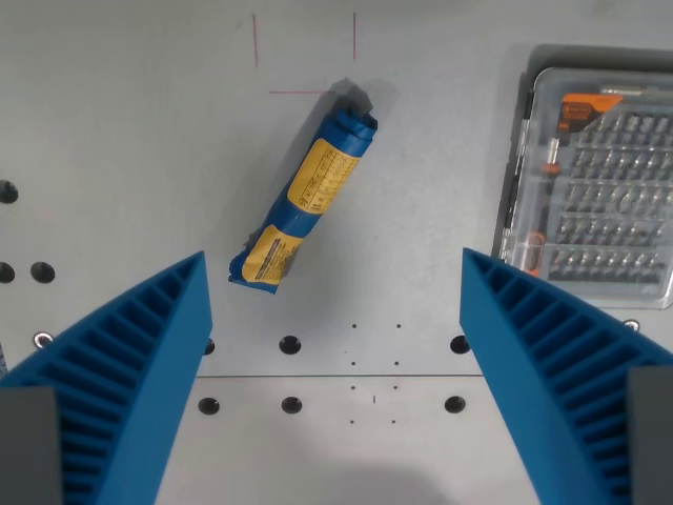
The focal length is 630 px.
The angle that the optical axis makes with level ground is 65 degrees.
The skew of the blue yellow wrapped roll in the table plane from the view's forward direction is 34 degrees.
